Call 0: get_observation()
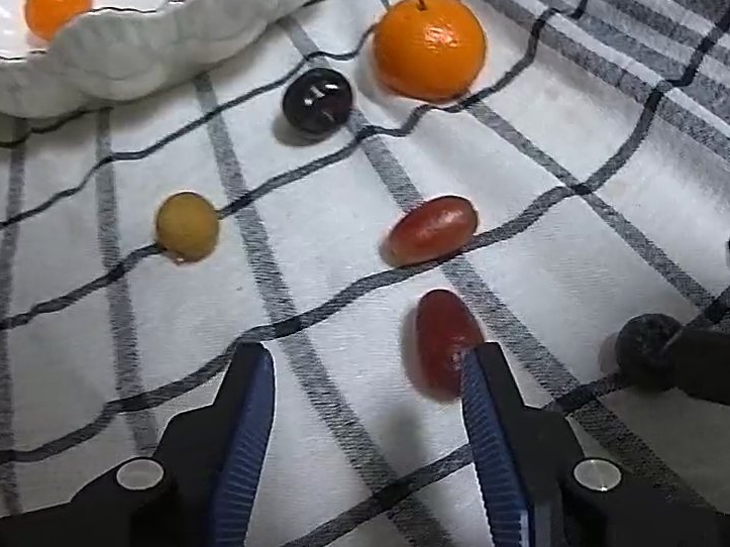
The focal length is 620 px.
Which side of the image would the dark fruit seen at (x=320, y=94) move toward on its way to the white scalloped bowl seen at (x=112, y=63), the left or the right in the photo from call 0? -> left
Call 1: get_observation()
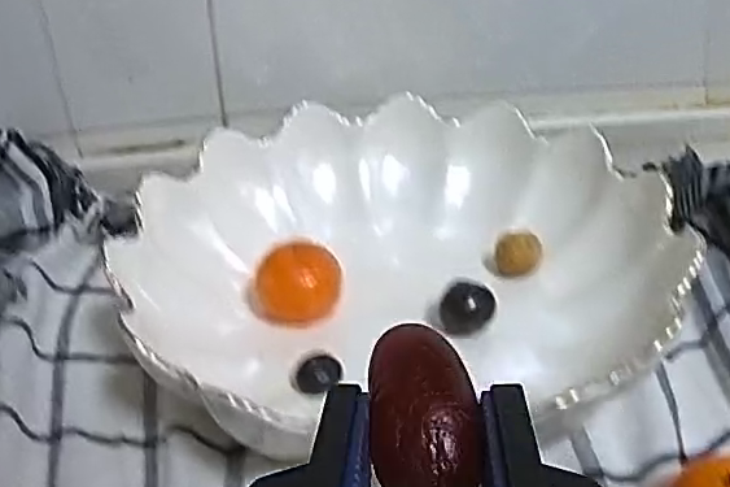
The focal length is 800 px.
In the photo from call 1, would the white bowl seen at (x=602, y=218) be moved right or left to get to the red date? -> left
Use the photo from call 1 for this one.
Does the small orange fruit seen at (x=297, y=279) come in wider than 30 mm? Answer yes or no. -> yes
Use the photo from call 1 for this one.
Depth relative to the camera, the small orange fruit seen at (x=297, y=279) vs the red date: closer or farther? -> farther
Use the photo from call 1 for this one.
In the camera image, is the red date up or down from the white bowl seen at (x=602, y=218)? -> down
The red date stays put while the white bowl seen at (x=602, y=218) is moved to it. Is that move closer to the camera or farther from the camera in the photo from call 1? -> closer
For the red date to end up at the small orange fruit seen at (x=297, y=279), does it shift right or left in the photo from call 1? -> left
